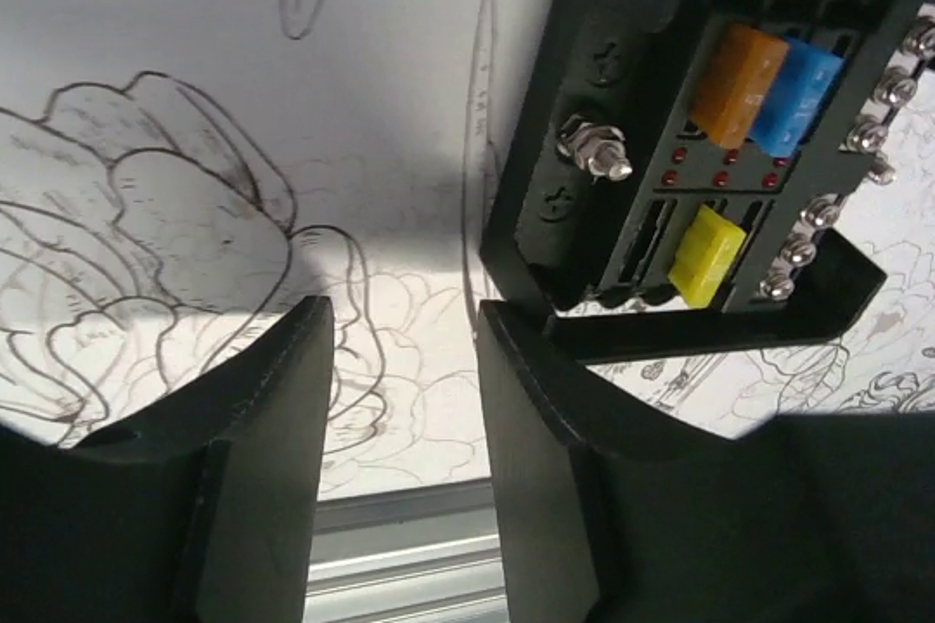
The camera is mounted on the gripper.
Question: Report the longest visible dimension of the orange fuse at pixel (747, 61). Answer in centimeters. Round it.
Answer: 2

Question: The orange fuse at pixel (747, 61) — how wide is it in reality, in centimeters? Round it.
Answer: 1

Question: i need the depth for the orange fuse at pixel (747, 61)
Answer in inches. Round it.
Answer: 4

